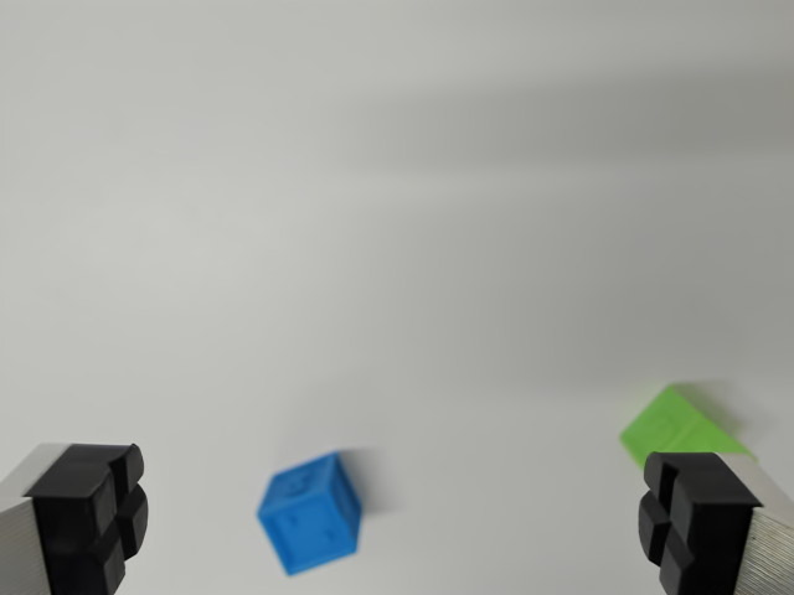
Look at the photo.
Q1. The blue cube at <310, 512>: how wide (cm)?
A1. 7.0 cm

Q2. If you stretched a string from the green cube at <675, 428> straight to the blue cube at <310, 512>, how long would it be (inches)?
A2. 9.8 in

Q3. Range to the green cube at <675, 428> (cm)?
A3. 41.0 cm

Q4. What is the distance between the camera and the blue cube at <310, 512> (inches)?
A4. 17.1 in

